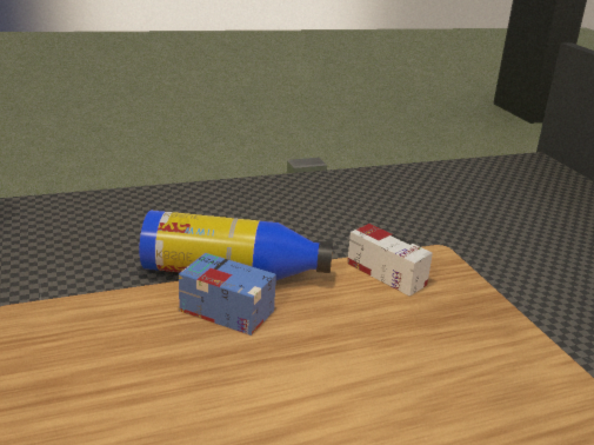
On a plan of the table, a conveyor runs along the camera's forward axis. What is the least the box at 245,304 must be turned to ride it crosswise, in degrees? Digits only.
25

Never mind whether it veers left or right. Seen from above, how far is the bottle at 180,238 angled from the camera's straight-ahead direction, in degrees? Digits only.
86

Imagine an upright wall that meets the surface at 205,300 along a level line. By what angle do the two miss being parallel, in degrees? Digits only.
0

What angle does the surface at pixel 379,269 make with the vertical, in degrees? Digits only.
0

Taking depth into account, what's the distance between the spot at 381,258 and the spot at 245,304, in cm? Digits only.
15.9

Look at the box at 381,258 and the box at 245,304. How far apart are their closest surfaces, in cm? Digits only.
11.5

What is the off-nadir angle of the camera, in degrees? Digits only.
63

